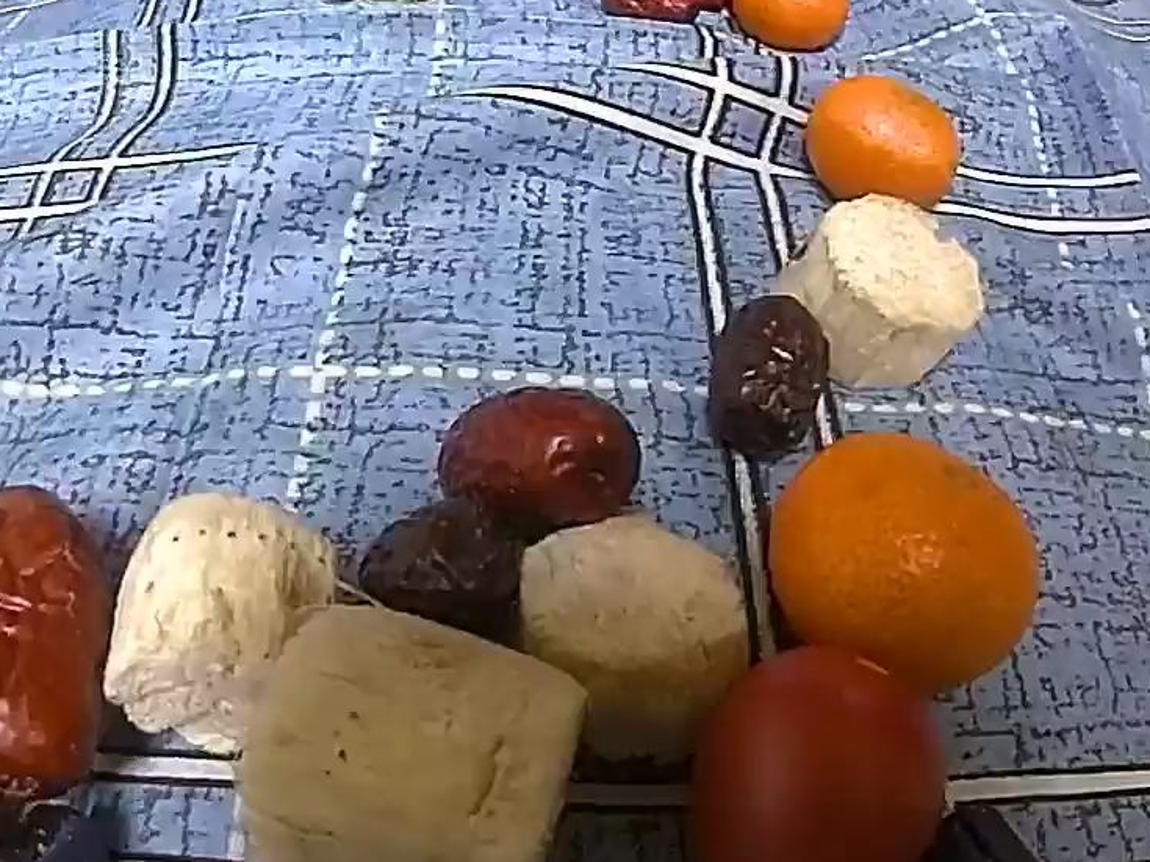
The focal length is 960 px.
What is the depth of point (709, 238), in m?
0.183
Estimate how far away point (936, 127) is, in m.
0.175
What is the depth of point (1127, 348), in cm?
16.2
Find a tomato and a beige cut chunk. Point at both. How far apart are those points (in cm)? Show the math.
Tomato: at (819, 767), depth ≈ 9.1 cm
Beige cut chunk: at (402, 753), depth ≈ 8.6 cm
Gap in the image plane ≈ 4.1 cm
Depth gap = 9.1 − 8.6 = 0.5 cm
Distance = √(gap in the image plane² + depth gap²) = √(4.1² + 0.5²) = 4.1 cm
